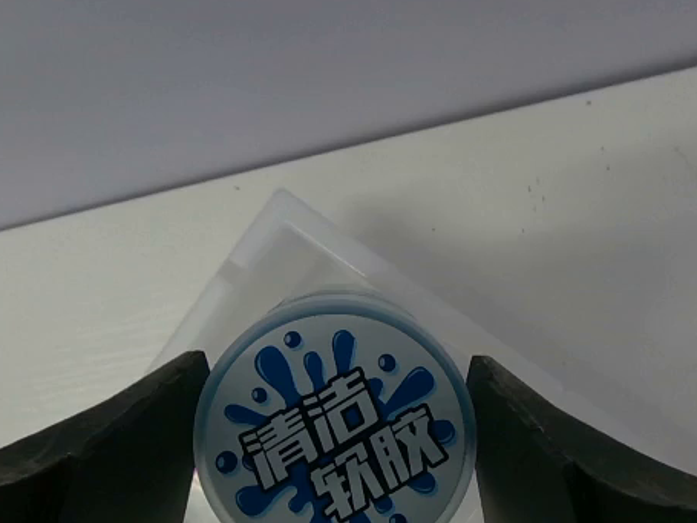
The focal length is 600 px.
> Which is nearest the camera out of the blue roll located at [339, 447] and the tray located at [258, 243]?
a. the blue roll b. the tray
a
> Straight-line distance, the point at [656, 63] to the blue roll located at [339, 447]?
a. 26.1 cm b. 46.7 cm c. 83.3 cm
a
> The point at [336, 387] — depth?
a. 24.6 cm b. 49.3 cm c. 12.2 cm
c
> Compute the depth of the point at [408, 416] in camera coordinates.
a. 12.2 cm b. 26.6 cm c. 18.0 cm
a
